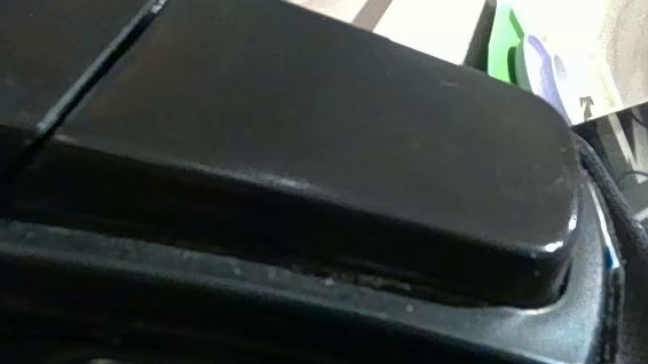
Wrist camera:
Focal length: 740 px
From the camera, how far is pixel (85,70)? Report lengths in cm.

Approximately 6.3 centimetres.

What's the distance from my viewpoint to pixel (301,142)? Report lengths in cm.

Approximately 6.2 centimetres.

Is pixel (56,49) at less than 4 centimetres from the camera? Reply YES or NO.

NO.

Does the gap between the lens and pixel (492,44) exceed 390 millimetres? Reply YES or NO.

YES.

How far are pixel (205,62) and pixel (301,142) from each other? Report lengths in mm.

Approximately 12 millimetres.

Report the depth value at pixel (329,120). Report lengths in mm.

Approximately 65 millimetres.

